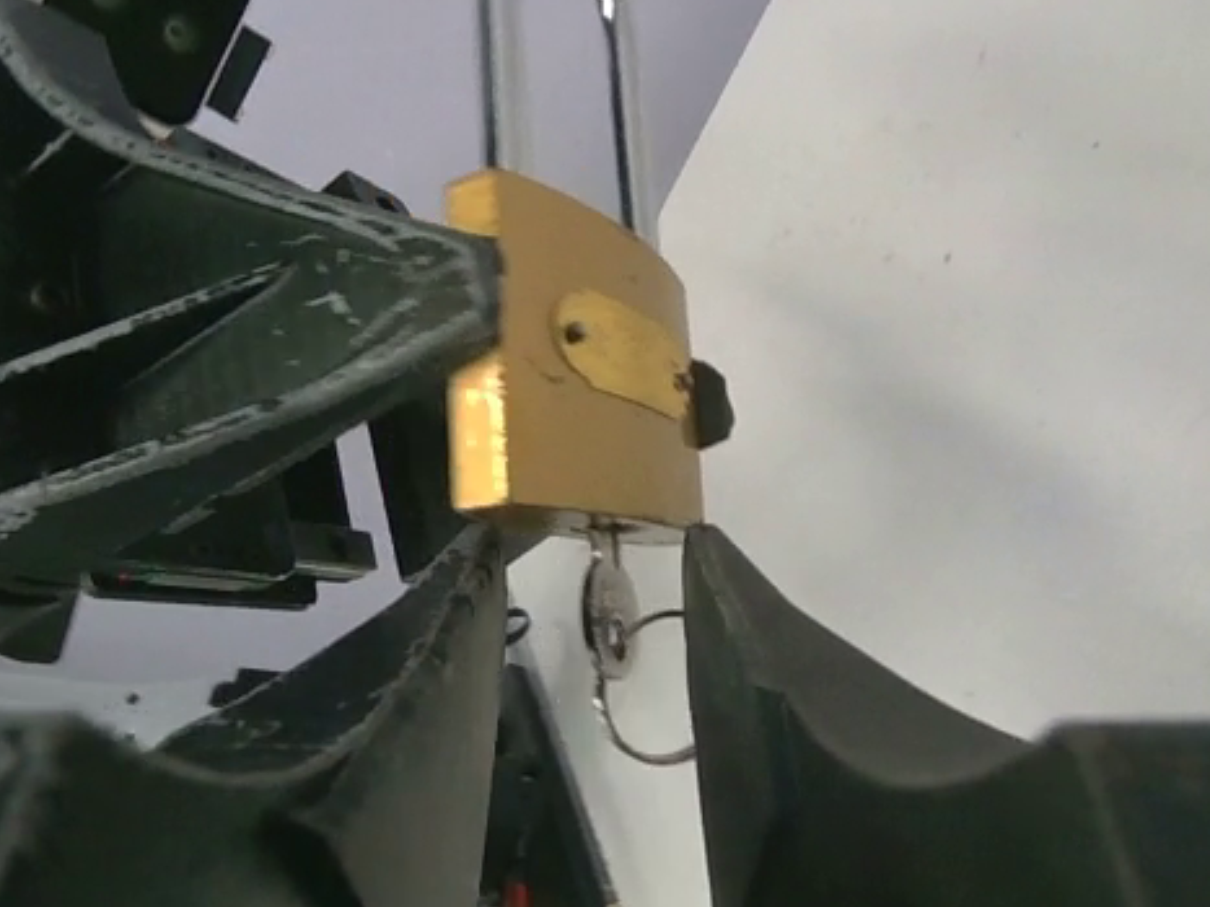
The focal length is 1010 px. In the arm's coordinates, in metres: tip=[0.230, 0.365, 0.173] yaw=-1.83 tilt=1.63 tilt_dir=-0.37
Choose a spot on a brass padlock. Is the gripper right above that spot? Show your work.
Brass padlock: at (576, 434)
Where the gripper would land: (595, 546)
Error right in the picture ~ 0.018 m
Error up in the picture ~ 0.001 m
Picture right, in the arm's axes = (cos(yaw), sin(yaw)) = (cos(-1.83), sin(-1.83)) = (-0.256, -0.967)
Picture up, in the arm's axes = (-sin(yaw), cos(yaw)) = (0.967, -0.256)
Move = error right * picture right + error up * picture up = 0.018 * (-0.256, -0.967) + 0.001 * (0.967, -0.256) = (-0.004, -0.018) m
New position = tip + move = (0.230, 0.365) + (-0.004, -0.018) = (0.226, 0.347) m
Length of the move = sqrt((-0.004)**2 + (-0.018)**2) = 0.018 m
Lined up (within 0.02 m)? 0.018 < 0.02, so yes
